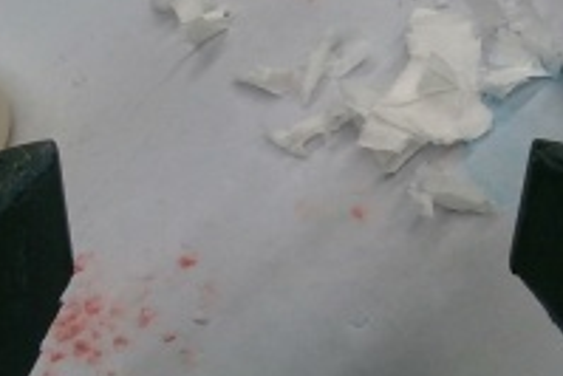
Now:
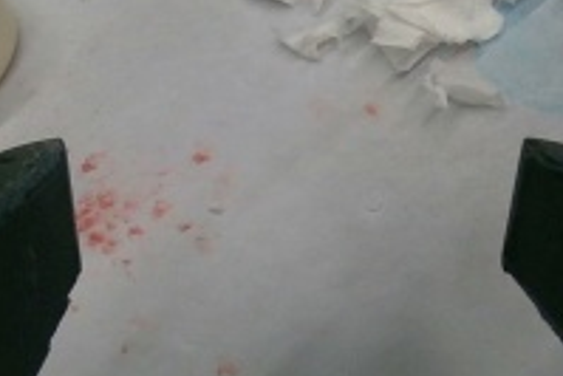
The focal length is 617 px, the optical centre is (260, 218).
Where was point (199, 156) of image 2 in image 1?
[185, 260]
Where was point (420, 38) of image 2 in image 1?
[405, 140]
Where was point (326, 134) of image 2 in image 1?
[313, 239]
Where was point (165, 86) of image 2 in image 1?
[153, 181]
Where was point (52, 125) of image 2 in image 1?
hidden
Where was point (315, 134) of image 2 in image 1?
[301, 238]
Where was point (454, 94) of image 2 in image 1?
[440, 202]
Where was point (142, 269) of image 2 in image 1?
out of view
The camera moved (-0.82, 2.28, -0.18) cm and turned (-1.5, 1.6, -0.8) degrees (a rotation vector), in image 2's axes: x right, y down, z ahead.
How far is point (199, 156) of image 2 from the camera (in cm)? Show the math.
Same point in image 1: (185, 260)
Lens distortion: small
Corrected for the turn = (185, 260) rotated by (1.5, -1.6, 0.8) degrees = (167, 243)
Shift in y = 243 − 156 = 87 px
Pixels from centre = 243 − 218 = 25 px
Depth = (focal length × move down − pixels from centre × move ahead) / shift = (617 × 2.28 − 25 × (-0.18)) / 87 = (1406.76 − (-4.5)) / 87 = 1411.26 / 87 = 16.2 cm
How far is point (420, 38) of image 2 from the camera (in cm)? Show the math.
Same point in image 1: (405, 140)
Lens distortion: small
Corrected for the turn = (405, 140) rotated by (1.5, -1.6, 0.8) degrees = (389, 126)
Shift in y = 126 − 38 = 88 px
Pixels from centre = 126 − 218 = -92 px
Depth = (focal length × move down − pixels from centre × move ahead) / shift = (617 × 2.28 − (-92) × (-0.18)) / 88 = (1406.76 − 16.56) / 88 = 1390.2 / 88 = 15.8 cm
